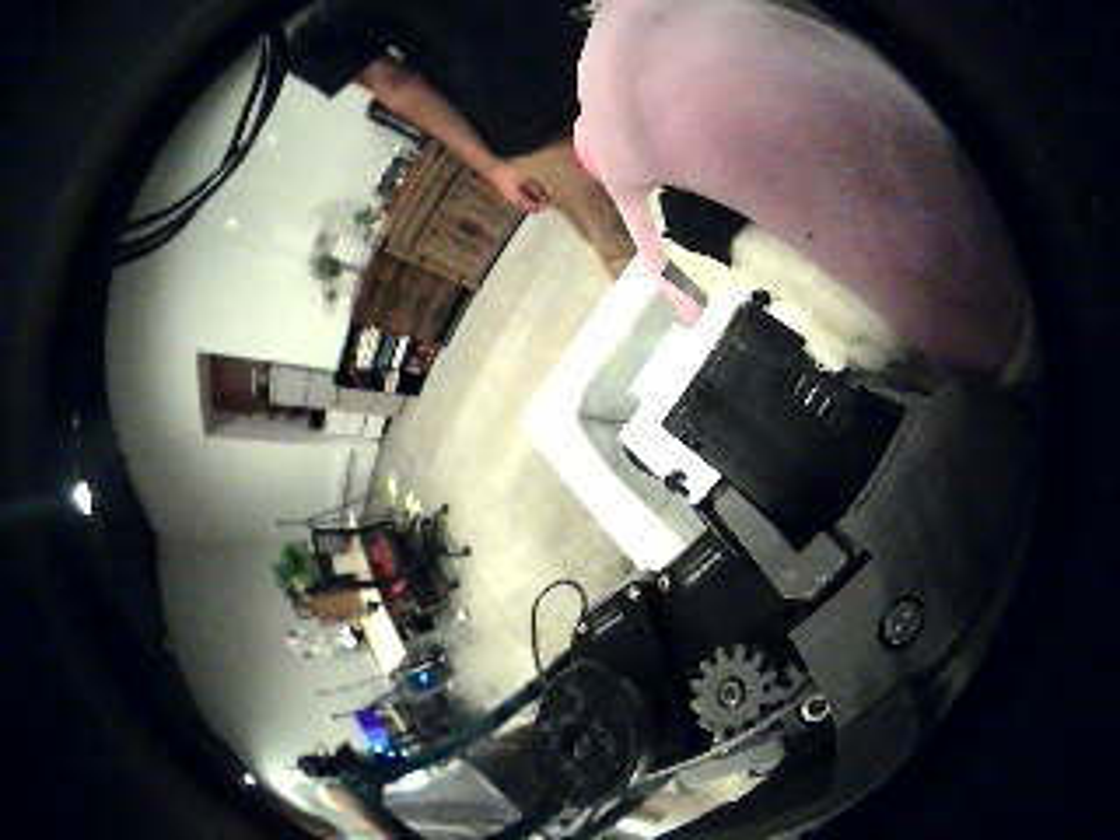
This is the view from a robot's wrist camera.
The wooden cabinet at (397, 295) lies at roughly 1617 millimeters from the camera.
